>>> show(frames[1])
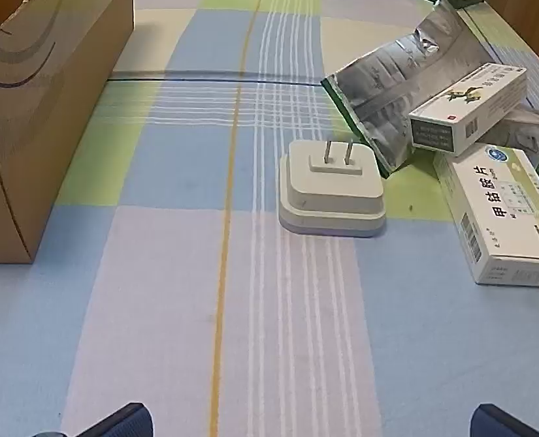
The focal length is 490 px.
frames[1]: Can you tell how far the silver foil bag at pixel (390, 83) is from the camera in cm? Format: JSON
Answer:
{"answer_cm": 33.3}
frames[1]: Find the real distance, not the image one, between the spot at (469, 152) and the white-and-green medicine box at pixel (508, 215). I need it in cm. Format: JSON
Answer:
{"answer_cm": 6.5}
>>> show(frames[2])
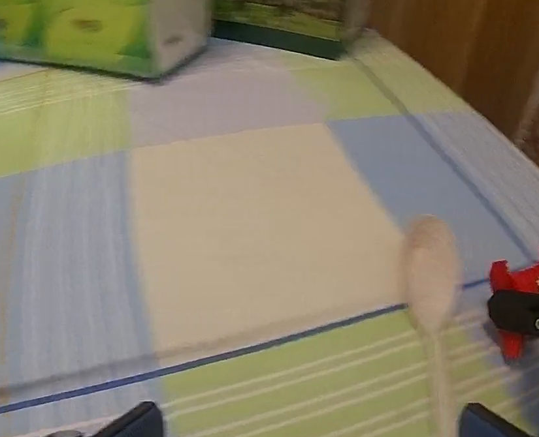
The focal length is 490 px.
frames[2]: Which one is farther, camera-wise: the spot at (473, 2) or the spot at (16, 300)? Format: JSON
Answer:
{"answer": "spot at (473, 2)"}
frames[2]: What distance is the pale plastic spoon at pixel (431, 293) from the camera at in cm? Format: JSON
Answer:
{"answer_cm": 23.1}
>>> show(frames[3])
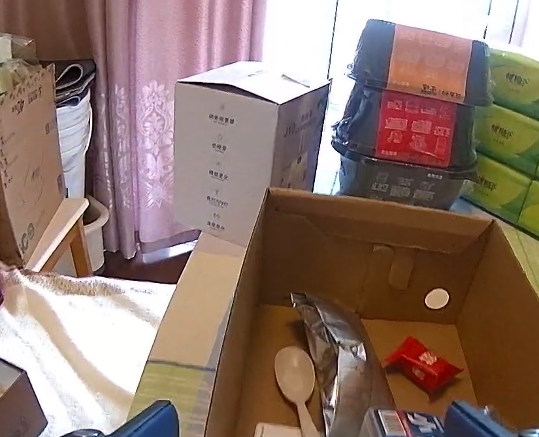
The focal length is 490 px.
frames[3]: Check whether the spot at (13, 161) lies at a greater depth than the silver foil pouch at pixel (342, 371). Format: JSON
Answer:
{"answer": true}
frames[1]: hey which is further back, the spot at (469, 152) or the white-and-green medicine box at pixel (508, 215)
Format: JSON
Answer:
{"answer": "spot at (469, 152)"}
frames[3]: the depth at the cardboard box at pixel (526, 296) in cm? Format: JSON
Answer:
{"answer_cm": 32.6}
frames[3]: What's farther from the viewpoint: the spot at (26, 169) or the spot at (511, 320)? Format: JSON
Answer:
{"answer": "spot at (26, 169)"}
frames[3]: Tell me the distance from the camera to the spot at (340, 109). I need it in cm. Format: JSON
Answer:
{"answer_cm": 66.3}
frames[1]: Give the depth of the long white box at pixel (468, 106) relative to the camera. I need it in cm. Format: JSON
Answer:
{"answer_cm": 31.3}
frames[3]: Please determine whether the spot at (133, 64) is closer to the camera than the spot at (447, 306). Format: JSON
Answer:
{"answer": false}
